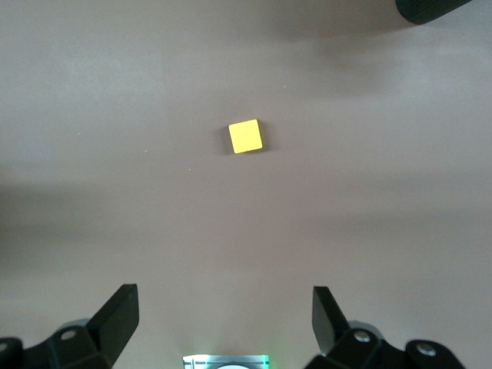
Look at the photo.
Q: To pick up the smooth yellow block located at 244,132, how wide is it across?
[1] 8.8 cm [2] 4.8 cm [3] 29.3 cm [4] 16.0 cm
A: 2
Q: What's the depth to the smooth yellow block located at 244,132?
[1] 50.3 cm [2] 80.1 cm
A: 1
